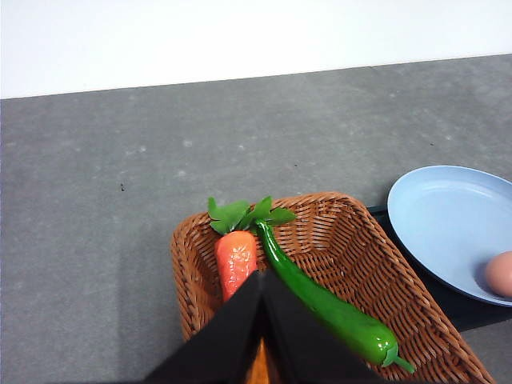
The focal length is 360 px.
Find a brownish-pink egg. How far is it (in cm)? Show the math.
Position in the image: (498, 270)
Edge pixels: (498, 254), (498, 294)
Apparent size = 294 - 254 = 40 px
Physical size ≈ 4.1 cm
Distance = focal length · physical size / apparent size = 360 · 4.1 / 40 = 36.9 cm
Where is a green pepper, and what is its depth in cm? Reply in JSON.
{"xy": [365, 335], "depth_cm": 29.2}
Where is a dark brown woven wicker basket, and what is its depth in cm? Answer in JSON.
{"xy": [334, 240], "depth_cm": 39.3}
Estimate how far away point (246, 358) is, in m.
0.08
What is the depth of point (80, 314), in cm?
34.4
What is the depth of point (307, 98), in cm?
69.0
